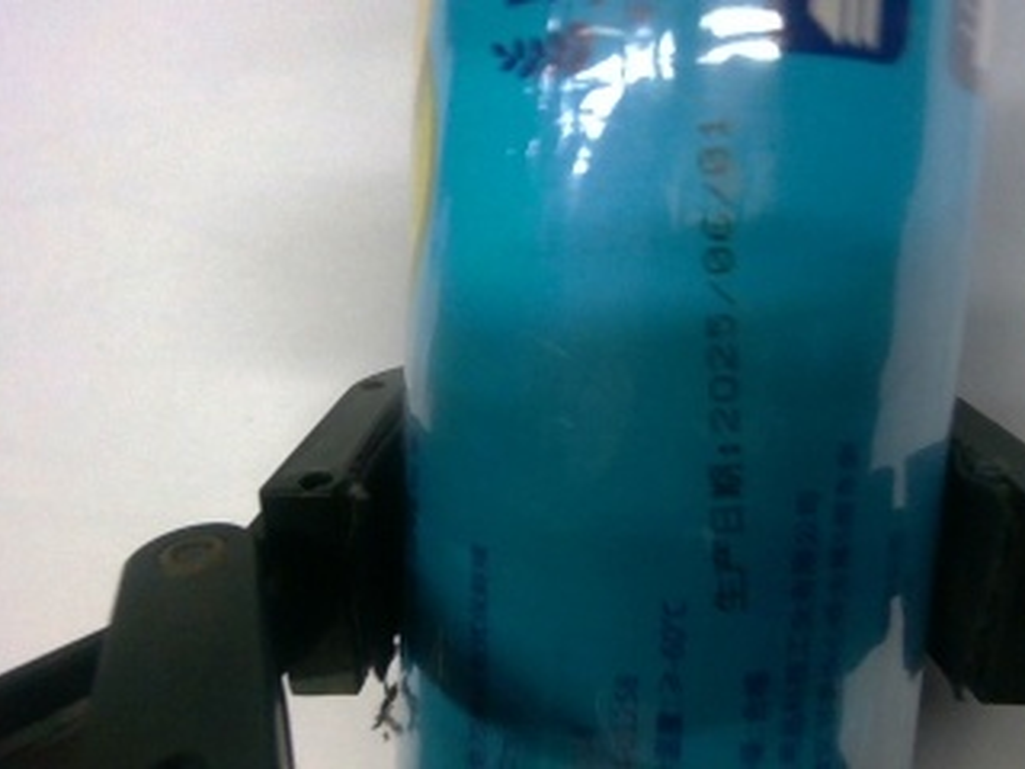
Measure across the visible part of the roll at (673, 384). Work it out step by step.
Real size ≈ 5.3 cm
Edge pixels: (408, 384), (952, 384)
Size in the image = 952 - 408 = 544 px
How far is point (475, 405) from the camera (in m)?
0.062
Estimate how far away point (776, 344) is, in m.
0.057
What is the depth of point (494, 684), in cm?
6.5
